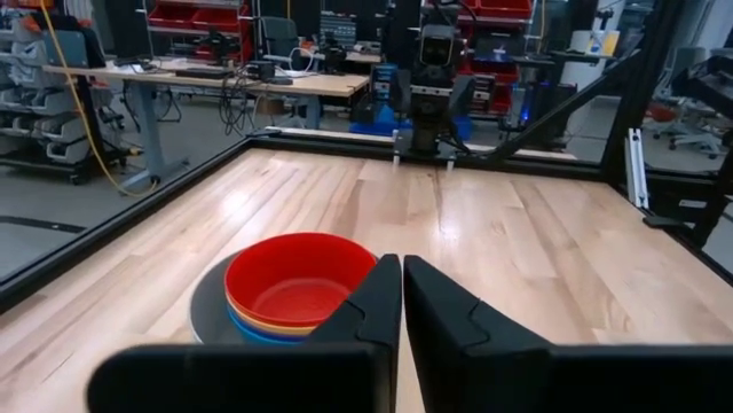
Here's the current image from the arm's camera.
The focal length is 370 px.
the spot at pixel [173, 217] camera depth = 0.5 m
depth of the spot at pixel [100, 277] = 0.4 m
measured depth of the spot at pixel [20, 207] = 2.2 m
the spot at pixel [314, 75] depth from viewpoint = 2.7 m
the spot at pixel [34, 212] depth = 2.1 m
